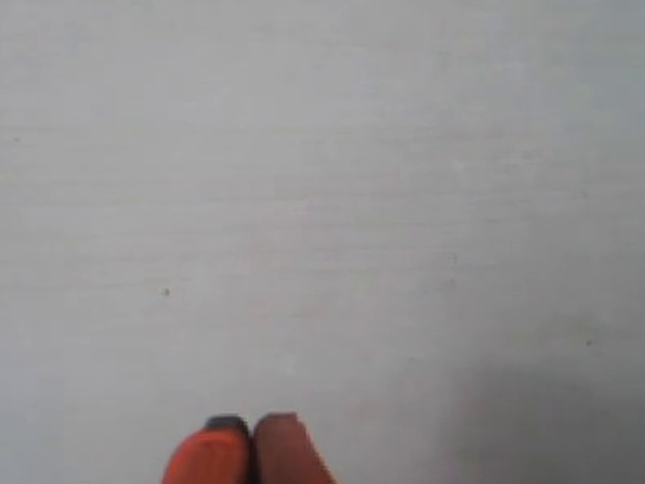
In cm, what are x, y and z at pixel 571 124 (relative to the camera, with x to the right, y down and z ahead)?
(7.4, -3.5, 25.3)

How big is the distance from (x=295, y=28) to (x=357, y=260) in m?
0.069

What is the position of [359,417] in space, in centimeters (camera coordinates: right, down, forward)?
(1.0, 4.8, 22.2)

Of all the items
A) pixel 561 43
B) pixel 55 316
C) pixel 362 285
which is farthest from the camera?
pixel 561 43

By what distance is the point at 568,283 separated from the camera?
0.802 ft

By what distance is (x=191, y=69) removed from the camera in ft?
0.732

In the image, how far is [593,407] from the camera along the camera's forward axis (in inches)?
9.47

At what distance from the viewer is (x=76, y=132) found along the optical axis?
21.2 cm

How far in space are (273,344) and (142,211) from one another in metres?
0.051

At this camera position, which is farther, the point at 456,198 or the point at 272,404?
the point at 456,198

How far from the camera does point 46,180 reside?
0.208 meters

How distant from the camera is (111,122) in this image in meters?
0.215

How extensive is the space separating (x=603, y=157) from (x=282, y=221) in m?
0.101

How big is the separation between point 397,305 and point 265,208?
0.046m

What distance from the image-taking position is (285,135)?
228 mm

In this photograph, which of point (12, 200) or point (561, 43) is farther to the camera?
point (561, 43)

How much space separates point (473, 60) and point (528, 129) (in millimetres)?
26

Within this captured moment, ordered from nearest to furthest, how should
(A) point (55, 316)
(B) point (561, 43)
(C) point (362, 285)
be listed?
(A) point (55, 316) < (C) point (362, 285) < (B) point (561, 43)

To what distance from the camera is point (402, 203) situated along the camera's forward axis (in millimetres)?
235

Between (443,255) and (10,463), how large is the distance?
0.129 m

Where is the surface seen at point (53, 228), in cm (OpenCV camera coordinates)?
(-7.0, -0.4, 20.6)

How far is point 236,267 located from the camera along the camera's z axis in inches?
8.61

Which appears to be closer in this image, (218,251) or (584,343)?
(218,251)
